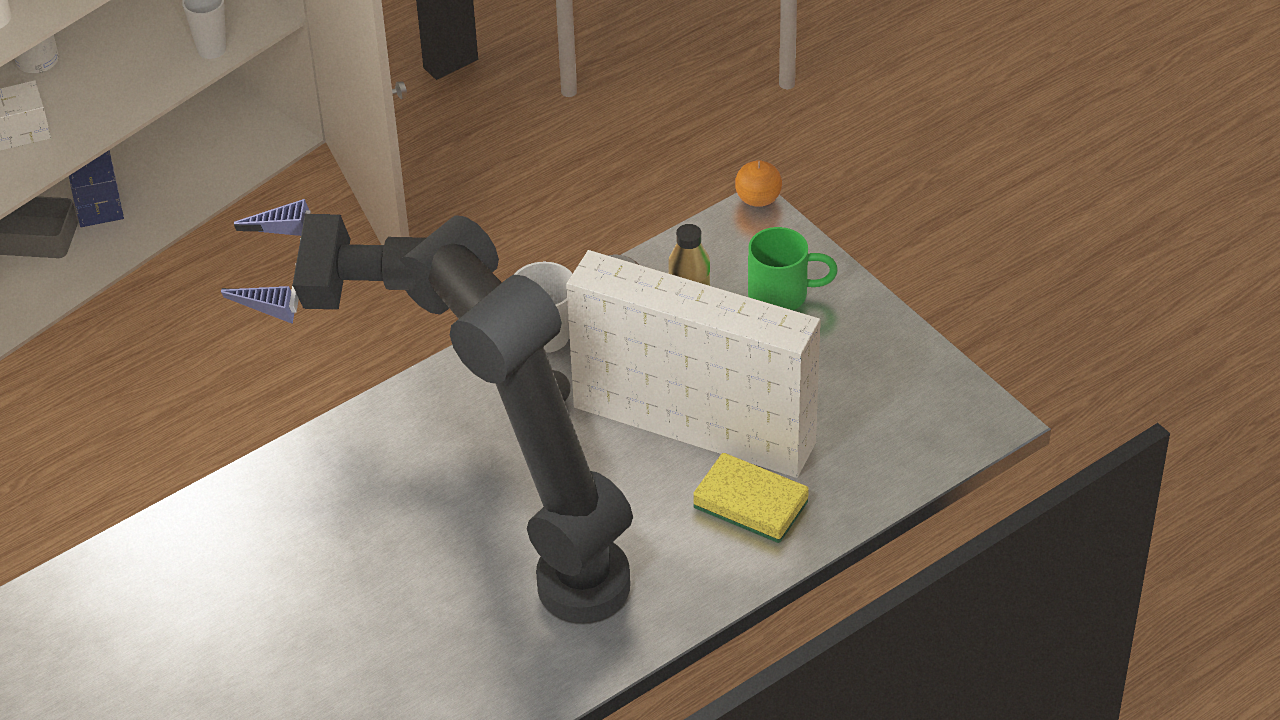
So how far away from us is the mug at pixel (783,267) in this picture (feet)?

10.7 feet

So how far away from us is the box at pixel (694,362) in this picture (feet)?

10.1 feet

So how far away from us is the sponge at pixel (750,497) in this picture (feet)?

10.1 feet

So how far away from us is the spot at pixel (1032,142) in this picture (feet)?

15.0 feet

So how far away from us is the spot at pixel (624,242) in this picture (feet)?

14.6 feet

So how far away from us is the spot at pixel (689,380) in this picture (feet)?

10.1 feet

Based on this photo, what's the distance between the sponge at pixel (750,497) and the box at pixel (694,362) (feet)?

0.6 feet

